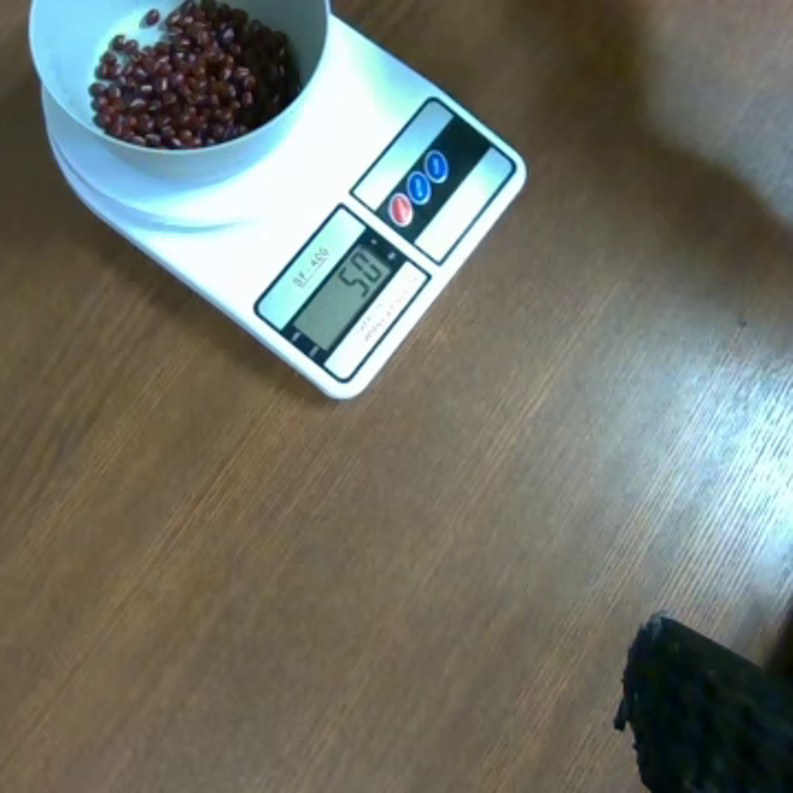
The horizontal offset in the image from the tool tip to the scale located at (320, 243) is 0.007 meters to the right.
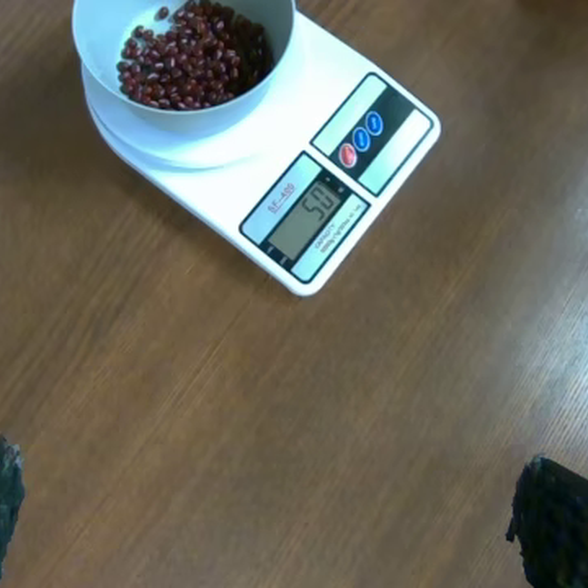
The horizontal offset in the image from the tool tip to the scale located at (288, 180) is 0.007 meters to the right.
